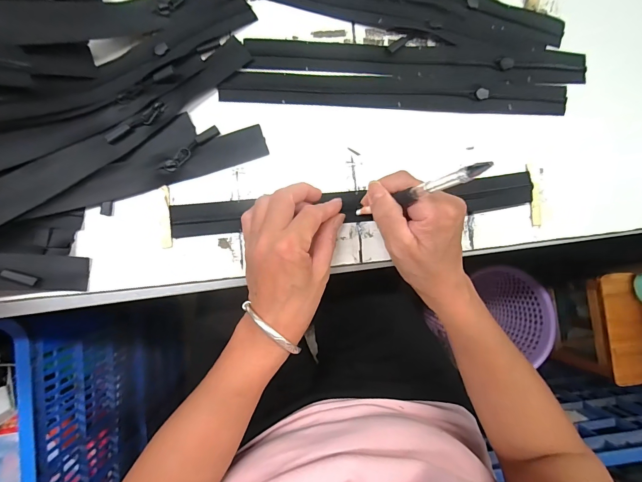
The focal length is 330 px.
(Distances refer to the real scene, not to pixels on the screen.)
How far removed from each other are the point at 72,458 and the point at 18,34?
1.924 ft

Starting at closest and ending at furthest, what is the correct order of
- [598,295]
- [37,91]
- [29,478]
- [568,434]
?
[37,91] < [568,434] < [29,478] < [598,295]

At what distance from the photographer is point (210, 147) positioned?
315 mm

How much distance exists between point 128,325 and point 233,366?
0.526 meters

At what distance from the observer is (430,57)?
1.090 feet

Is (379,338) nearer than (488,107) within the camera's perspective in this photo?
No

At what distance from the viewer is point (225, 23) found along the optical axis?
32.3 cm

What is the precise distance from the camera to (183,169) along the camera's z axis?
30.8 cm

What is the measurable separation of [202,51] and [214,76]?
27 millimetres

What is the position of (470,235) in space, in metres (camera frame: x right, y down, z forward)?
(0.150, -0.005, 0.331)

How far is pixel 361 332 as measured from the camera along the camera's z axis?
18.44 inches

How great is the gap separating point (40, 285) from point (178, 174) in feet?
0.506

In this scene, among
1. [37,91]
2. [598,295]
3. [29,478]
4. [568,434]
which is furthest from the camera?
[598,295]

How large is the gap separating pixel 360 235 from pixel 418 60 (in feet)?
0.611

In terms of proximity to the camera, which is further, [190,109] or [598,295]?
[598,295]

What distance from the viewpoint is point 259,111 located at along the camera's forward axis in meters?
0.322

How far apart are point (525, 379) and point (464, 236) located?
0.456ft

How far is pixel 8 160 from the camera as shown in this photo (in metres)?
0.270

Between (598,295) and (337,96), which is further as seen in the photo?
(598,295)

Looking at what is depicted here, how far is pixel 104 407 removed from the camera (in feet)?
2.016

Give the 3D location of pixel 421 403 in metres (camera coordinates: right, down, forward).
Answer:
(0.120, 0.194, 0.395)

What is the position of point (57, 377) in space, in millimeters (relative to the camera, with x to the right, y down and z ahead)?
(-397, 205, 496)

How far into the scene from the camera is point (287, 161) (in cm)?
32.1
